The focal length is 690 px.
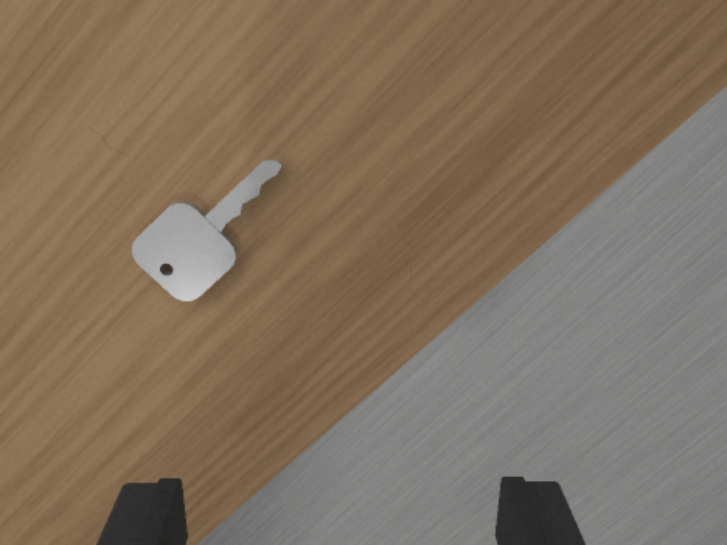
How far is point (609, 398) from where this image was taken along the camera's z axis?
22.8 centimetres

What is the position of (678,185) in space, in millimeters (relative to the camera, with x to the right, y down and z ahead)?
(92, -25, 204)

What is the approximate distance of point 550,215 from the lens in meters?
0.206

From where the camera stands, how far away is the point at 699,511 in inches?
9.62

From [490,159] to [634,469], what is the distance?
0.121 metres

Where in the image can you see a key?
(196, 238)

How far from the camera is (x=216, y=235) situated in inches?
8.05

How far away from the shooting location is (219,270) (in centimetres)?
20.8

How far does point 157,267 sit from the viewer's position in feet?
0.682

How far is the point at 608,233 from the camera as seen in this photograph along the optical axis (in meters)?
0.209

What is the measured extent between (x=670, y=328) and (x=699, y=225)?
0.111ft

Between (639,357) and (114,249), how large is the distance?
0.168 m

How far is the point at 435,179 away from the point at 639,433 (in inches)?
4.43

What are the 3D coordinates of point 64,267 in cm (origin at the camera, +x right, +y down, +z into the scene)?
(-9.2, -0.1, 21.2)

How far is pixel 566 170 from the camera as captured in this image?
0.661 feet
